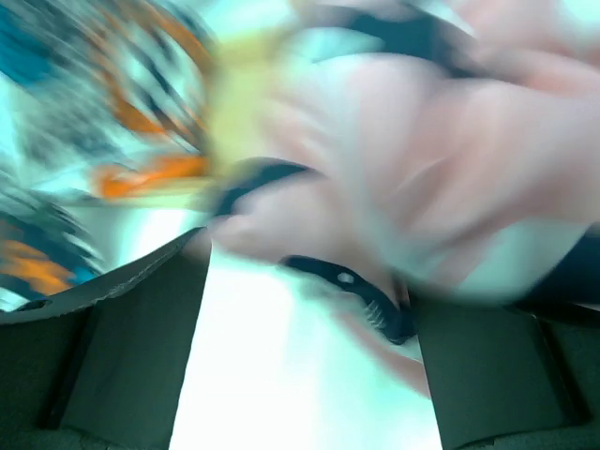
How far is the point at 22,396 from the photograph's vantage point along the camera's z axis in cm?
6.2
